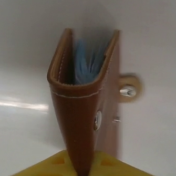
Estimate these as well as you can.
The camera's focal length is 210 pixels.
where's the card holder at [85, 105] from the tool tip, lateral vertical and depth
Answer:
You'd move 0.0 centimeters right, 3.4 centimeters up and 0.5 centimeters back.
